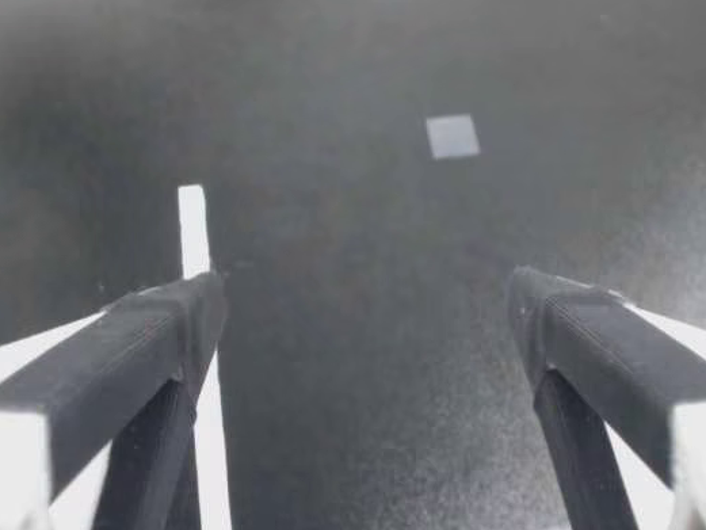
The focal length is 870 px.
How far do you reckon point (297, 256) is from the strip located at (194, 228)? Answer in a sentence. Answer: I get 3.7cm.
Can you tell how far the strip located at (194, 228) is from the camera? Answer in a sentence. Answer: It's 29.7cm away.
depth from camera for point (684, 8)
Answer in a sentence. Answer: It's roughly 33.9cm from the lens.
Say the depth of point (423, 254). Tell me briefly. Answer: Around 29.8cm.
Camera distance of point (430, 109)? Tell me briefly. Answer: Around 31.7cm.
